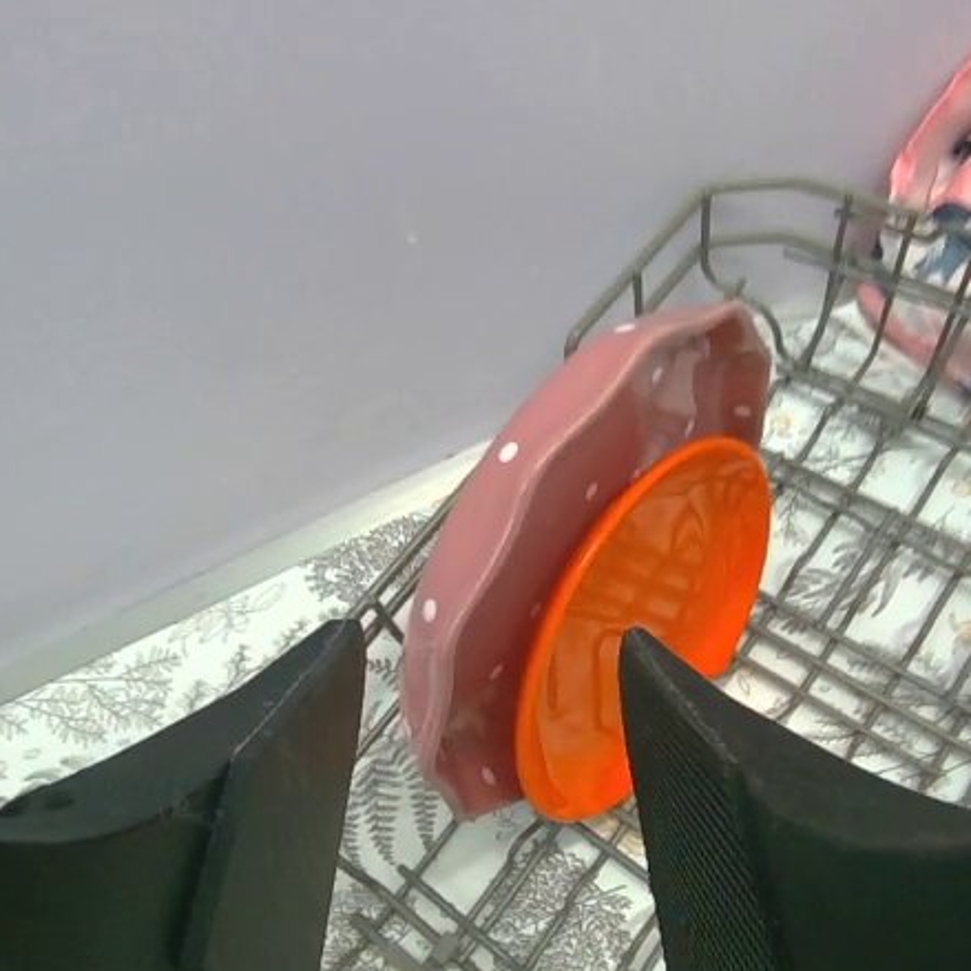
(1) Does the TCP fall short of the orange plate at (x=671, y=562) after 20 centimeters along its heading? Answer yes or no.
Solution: No
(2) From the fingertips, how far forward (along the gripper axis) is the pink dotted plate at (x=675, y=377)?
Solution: Approx. 13.6 centimeters
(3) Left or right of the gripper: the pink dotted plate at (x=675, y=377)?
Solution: Right
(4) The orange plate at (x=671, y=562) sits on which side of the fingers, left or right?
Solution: Right
